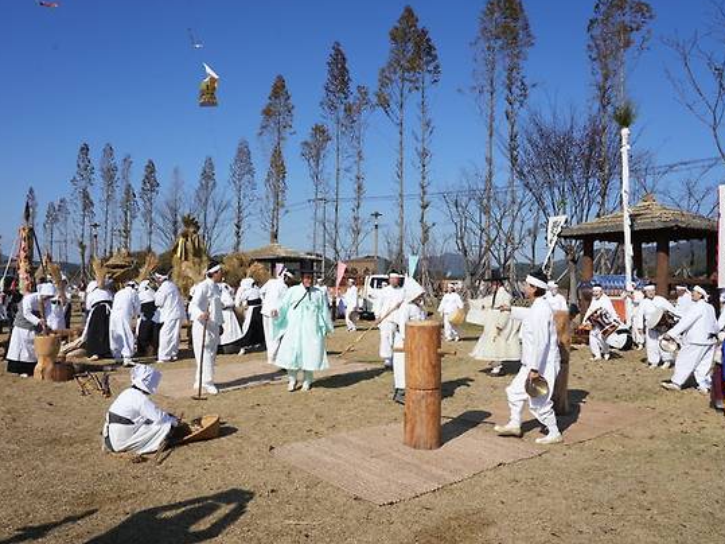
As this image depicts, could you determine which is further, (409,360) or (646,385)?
(646,385)

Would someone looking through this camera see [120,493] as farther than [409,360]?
No

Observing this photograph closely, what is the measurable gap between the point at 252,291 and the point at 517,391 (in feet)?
29.7

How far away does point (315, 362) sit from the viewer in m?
8.75

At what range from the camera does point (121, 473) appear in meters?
5.14

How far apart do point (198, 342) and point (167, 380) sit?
1476 millimetres

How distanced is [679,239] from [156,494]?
1517 cm

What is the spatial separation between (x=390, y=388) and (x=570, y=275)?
14869 mm

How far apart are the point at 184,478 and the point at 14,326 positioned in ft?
21.0

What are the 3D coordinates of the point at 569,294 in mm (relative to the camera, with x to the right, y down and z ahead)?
(7407, 802, 21583)

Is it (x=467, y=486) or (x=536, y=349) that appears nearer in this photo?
(x=467, y=486)

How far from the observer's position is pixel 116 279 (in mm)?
19804

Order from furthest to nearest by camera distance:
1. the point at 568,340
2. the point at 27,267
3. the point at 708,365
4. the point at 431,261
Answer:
the point at 431,261, the point at 27,267, the point at 708,365, the point at 568,340

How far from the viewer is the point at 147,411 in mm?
5620

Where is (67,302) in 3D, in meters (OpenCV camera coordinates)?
(-6.69, 0.69, 13.37)

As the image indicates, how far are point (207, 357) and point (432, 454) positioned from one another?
13.9ft

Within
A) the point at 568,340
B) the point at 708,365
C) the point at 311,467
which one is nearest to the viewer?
the point at 311,467

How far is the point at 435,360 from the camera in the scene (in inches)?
224

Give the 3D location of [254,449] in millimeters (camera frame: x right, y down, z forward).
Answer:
(-1074, 1764, 5901)

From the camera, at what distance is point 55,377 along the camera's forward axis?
944 cm

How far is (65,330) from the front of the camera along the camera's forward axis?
11.2m

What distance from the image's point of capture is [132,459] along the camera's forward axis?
5394 mm

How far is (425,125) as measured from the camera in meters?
28.5
